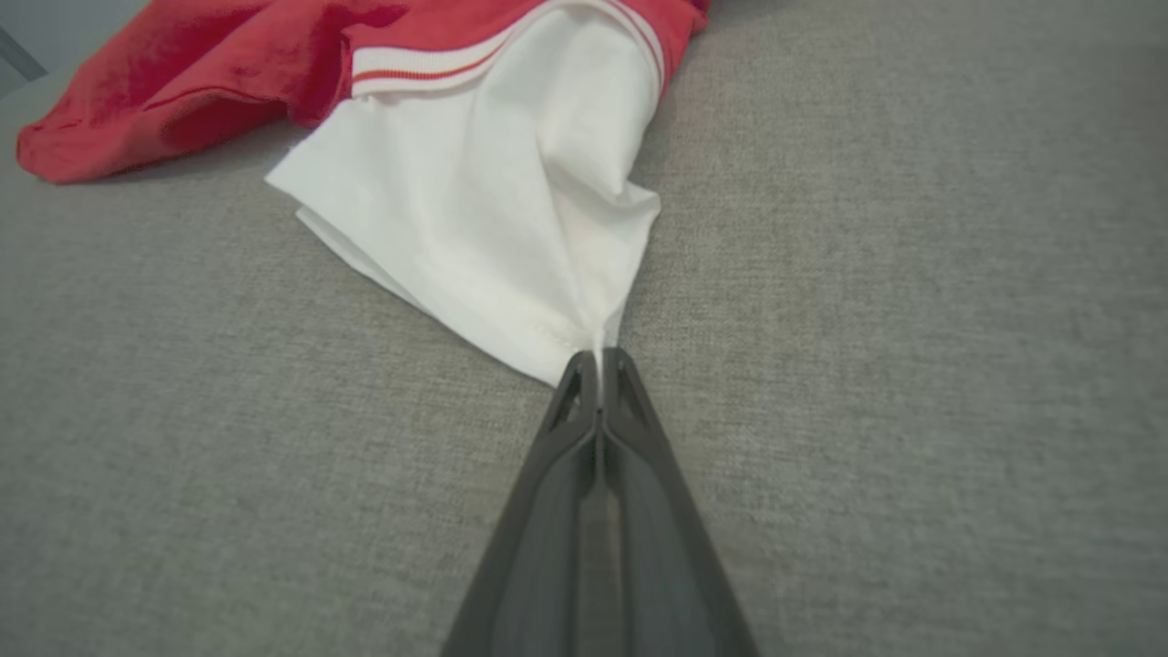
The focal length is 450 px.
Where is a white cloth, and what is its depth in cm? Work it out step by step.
Pixel: (456, 179)
Edge pixels: (403, 299), (650, 41)
Span in pixels = √((650 - 403)² + (299 - 41)²) = 357 px
Actual span ≈ 9.5 cm
Distance = focal length × actual span / span in pixels = 450 × 9.5 / 357 = 12.0 cm
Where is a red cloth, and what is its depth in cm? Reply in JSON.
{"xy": [216, 65], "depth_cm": 15.0}
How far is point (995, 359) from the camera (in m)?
0.09
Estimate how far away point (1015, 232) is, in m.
0.10
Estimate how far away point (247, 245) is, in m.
0.14
